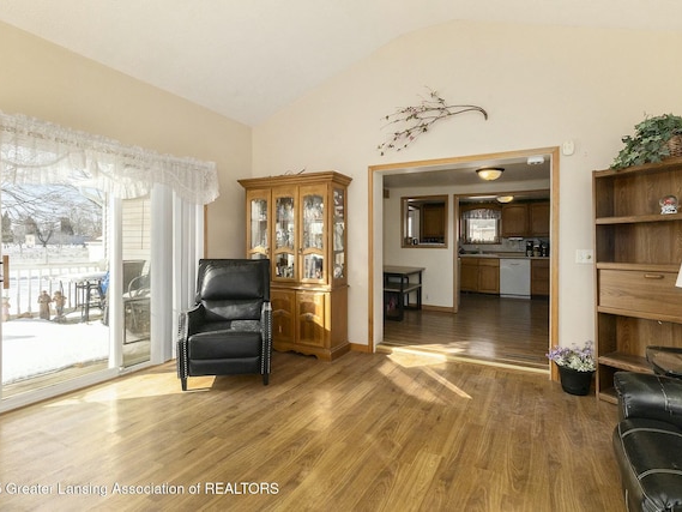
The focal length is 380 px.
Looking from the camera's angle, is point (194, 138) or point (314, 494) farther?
point (194, 138)

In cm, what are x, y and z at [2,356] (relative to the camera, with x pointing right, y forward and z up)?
(-240, 274, -71)

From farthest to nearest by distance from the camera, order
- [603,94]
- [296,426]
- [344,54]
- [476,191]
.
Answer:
[476,191] → [344,54] → [603,94] → [296,426]

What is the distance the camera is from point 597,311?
278cm

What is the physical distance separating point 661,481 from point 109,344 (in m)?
3.79

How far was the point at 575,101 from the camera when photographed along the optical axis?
10.1 ft

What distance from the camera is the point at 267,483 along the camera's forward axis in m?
1.89

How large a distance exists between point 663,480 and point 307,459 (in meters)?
1.57

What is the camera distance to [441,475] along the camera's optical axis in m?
1.93

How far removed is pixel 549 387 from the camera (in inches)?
121

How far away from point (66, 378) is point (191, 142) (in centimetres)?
241

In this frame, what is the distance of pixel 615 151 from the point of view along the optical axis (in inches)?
116

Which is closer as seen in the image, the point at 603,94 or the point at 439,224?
the point at 603,94

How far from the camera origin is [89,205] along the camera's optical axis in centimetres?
325

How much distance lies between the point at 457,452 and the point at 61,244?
10.8 ft

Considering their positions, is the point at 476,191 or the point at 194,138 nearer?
the point at 194,138

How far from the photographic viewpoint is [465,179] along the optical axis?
592 cm

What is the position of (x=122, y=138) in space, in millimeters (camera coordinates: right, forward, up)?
(-1872, 3294, 1010)

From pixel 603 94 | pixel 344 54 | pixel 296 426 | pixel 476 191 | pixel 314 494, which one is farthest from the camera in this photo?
pixel 476 191

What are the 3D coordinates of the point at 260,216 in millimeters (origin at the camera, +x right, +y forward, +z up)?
(-907, 4304, 449)

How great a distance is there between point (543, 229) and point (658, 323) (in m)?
5.54

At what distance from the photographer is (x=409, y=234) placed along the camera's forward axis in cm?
687

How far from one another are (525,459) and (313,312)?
236cm
